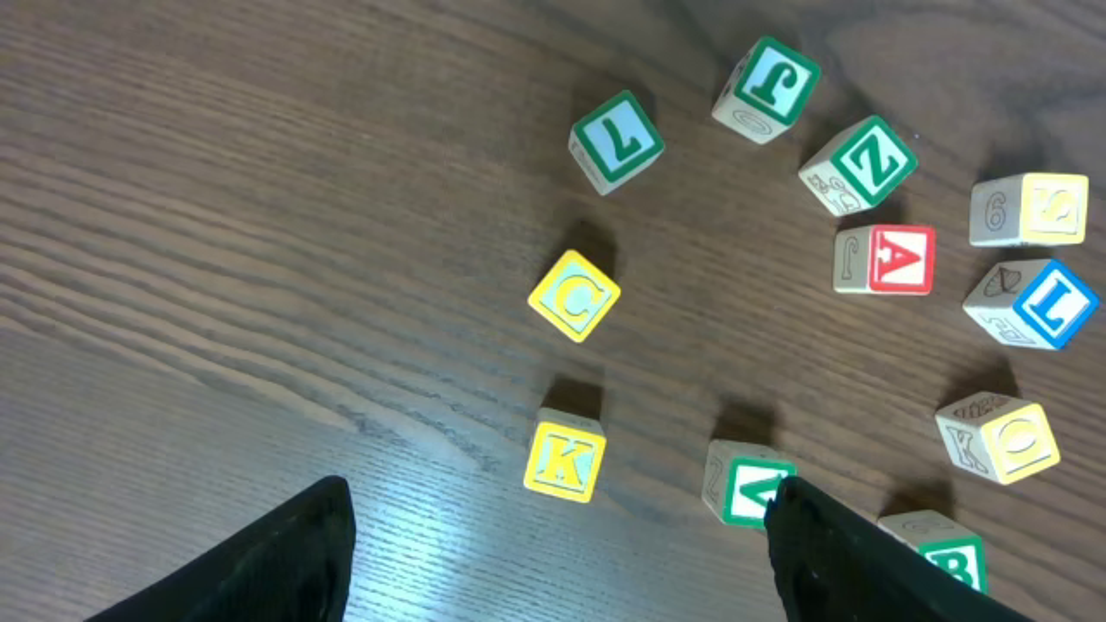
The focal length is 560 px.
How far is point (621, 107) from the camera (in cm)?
23.8
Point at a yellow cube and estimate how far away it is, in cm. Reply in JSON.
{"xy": [574, 296], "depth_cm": 24.0}
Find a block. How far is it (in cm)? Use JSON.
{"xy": [1030, 303], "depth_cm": 24.7}
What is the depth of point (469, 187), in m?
0.27
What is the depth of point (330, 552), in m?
0.09
